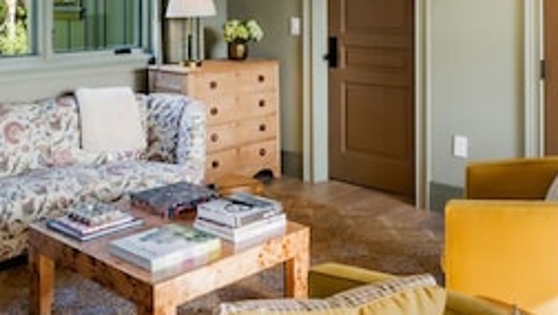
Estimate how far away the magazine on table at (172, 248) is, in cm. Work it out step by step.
Endpoints: (122, 259), (213, 235)
Actual size ≈ 32.0 cm
Apparent size = sqrt((213 - 122)^2 + (259 - 235)^2) = 94 px
Focal length ≈ 750 px
Depth = focal length * actual size / apparent size = 750 * 32.0 / 94 = 255.3 cm
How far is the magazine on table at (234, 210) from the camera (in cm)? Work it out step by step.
Endpoints: (196, 218), (277, 202)
Actual size ≈ 31.0 cm
Apparent size = sqrt((277 - 196)^2 + (218 - 202)^2) = 83 px
Depth = focal length * actual size / apparent size = 750 * 31.0 / 83 = 280.1 cm
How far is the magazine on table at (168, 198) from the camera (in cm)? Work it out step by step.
Endpoints: (134, 207), (215, 189)
Actual size ≈ 34.2 cm
Apparent size = sqrt((215 - 134)^2 + (207 - 189)^2) = 83 px
Depth = focal length * actual size / apparent size = 750 * 34.2 / 83 = 309.0 cm
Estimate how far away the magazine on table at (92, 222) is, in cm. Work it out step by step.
Endpoints: (50, 231), (128, 210)
Actual size ≈ 30.9 cm
Apparent size = sqrt((128 - 50)^2 + (231 - 210)^2) = 81 px
Depth = focal length * actual size / apparent size = 750 * 30.9 / 81 = 286.1 cm
